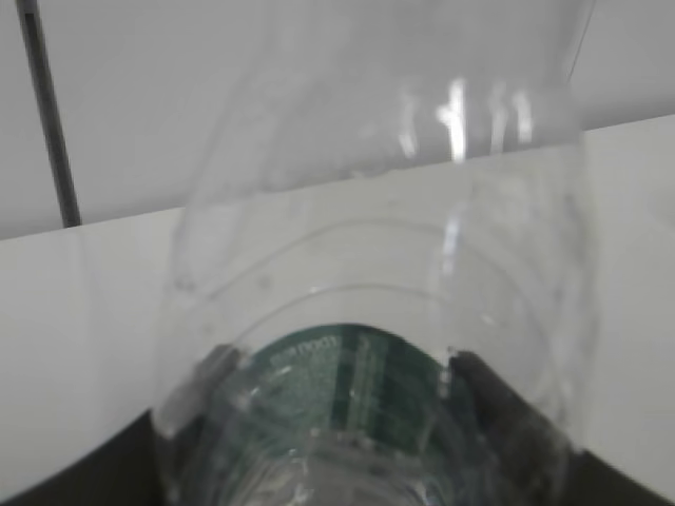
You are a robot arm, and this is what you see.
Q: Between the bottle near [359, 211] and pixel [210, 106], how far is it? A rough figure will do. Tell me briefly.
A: Looks like 12 cm.
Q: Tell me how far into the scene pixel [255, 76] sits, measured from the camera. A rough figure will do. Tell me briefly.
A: Estimated at 33 cm.
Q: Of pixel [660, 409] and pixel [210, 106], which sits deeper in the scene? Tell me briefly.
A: Pixel [210, 106] is further away.
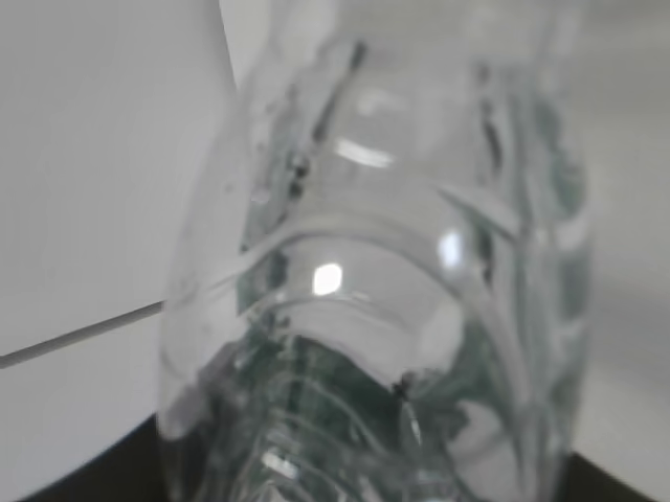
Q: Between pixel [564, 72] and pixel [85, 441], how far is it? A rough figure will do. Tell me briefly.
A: Looks like 40 cm.
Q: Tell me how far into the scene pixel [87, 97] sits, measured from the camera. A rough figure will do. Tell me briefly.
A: Estimated at 37 cm.
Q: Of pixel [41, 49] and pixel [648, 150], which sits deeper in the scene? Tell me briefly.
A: Pixel [41, 49] is further away.
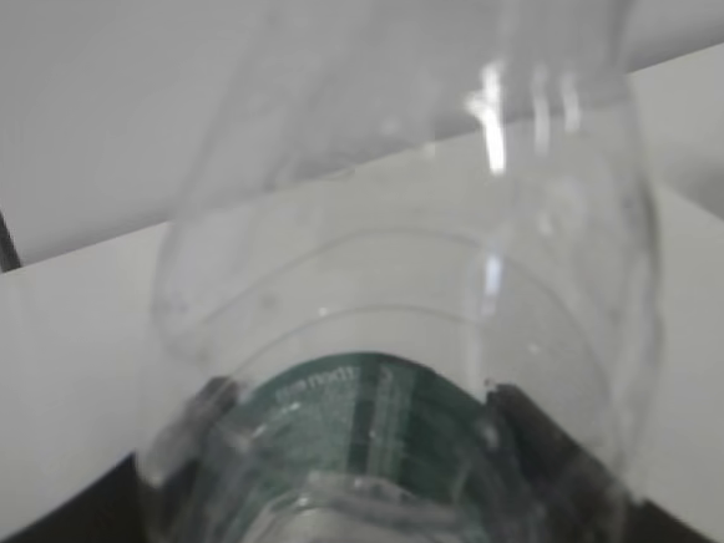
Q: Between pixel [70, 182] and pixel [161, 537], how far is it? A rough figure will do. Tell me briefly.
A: Looks like 29 cm.
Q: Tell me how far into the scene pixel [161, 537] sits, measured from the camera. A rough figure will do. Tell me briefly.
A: Estimated at 7 cm.
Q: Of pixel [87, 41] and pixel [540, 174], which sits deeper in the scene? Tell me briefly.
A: Pixel [540, 174] is further away.
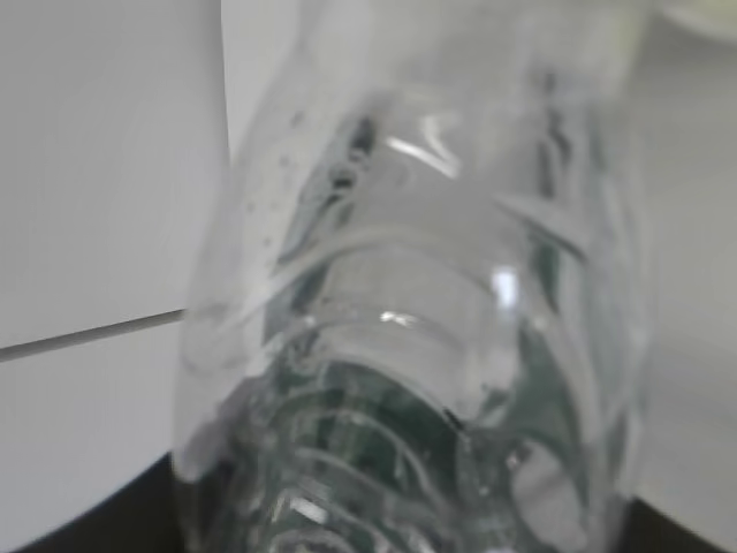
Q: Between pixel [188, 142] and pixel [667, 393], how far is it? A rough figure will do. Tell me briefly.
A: Looks like 35 cm.
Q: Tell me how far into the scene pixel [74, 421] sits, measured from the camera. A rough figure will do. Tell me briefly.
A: Estimated at 39 cm.
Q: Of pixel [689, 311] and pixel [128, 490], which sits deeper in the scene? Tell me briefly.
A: Pixel [689, 311] is further away.
